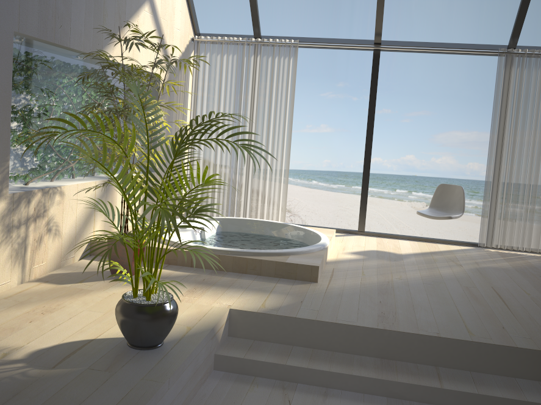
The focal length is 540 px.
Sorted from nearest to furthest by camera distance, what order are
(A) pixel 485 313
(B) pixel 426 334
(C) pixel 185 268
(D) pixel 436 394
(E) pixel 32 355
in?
(E) pixel 32 355 → (D) pixel 436 394 → (B) pixel 426 334 → (A) pixel 485 313 → (C) pixel 185 268

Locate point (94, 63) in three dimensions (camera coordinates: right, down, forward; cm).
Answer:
(-137, -108, 415)

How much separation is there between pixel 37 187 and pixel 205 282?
4.27 feet

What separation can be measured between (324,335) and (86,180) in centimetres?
226

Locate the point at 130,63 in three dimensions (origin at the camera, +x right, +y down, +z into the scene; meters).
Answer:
(-1.22, -1.21, 4.64)

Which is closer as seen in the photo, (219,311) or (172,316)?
(172,316)

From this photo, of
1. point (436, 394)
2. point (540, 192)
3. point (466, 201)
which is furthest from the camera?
point (466, 201)

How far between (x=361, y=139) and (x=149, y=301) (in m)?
14.0

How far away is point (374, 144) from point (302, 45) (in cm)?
1049

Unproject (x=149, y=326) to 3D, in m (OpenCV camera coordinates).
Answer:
(-0.56, 0.57, 2.52)

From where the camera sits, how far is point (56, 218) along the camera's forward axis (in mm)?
3799

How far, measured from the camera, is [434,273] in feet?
14.9

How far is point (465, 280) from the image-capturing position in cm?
437

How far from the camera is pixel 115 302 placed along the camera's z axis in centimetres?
323

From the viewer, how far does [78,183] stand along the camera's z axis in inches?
159

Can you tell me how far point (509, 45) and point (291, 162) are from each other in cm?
1079

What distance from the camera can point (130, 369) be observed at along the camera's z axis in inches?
93.9

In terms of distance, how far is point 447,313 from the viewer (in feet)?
11.4

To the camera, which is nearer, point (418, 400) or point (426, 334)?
point (418, 400)

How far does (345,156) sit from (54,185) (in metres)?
12.9

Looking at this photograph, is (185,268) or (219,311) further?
(185,268)

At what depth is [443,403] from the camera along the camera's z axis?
282cm

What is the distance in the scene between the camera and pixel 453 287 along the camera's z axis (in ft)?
13.6
